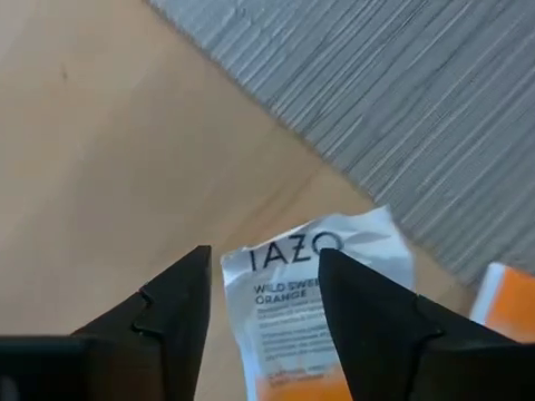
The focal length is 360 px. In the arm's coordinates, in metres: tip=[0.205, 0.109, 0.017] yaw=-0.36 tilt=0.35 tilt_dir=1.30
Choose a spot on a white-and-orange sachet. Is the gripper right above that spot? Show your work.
White-and-orange sachet: pixel (310, 301)
Going straight down, the gripper lands at: (271, 259)
Gap right in the image: about 0.014 m
Gap up in the image: about -0.015 m
Image right, in the arm's axes = (cos(yaw), sin(yaw)) = (cos(-0.36), sin(-0.36)) = (0.936, -0.352)
Image up, in the arm's axes = (-sin(yaw), cos(yaw)) = (0.352, 0.936)
Move = gap right * image right + gap up * image up = 0.014 * (0.936, -0.352) + (-0.015) * (0.352, 0.936) = (0.008, -0.019) m
New position = tip + move = (0.205, 0.109) + (0.008, -0.019) = (0.213, 0.090) m
Distance to move = sqrt(0.008^2 + (-0.019)^2) = 0.021 m
Lined up (within 0.02 m)? 0.021 >= 0.02, so no
